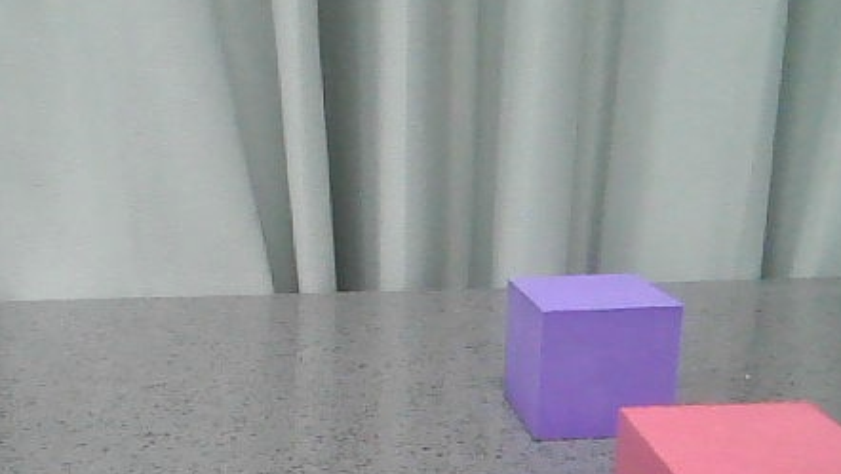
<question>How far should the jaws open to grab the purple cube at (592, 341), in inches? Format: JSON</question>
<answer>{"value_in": 3.1}</answer>
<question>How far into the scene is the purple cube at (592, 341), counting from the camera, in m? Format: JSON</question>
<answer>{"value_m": 0.396}</answer>
